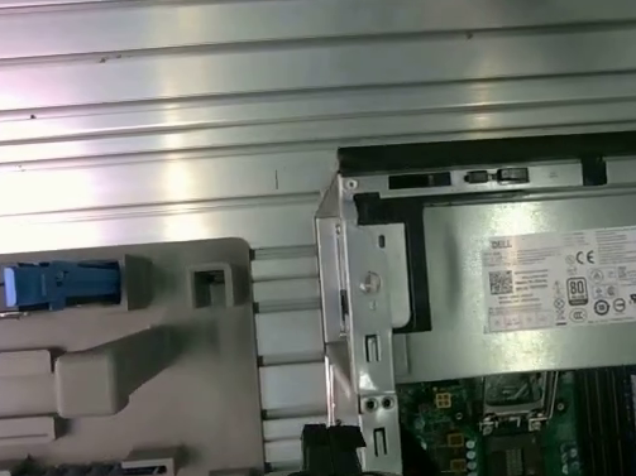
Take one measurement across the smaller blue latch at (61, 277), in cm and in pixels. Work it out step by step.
True size ≈ 2.3 cm
Endpoints: (61, 261), (61, 308)
Apparent size = 308 - 261 = 47 px
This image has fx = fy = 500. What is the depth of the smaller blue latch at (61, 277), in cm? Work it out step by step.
Distance from the camera = focal length × true size / apparent size = 500 × 2.3 / 47 = 24.5 cm
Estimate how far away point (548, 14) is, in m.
0.39
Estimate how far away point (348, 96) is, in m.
0.39
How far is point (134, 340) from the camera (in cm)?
29.2
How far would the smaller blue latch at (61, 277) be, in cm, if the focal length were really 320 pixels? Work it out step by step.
Distance from the camera = focal length × true size / apparent size = 320 × 2.3 / 47 = 15.7 cm
